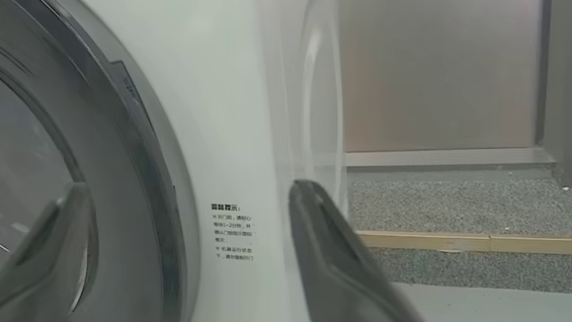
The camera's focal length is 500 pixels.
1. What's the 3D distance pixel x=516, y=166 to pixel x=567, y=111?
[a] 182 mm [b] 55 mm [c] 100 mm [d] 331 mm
a
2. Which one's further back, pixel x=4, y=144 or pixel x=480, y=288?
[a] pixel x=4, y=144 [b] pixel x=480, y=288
b
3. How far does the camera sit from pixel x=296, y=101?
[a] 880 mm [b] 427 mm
b
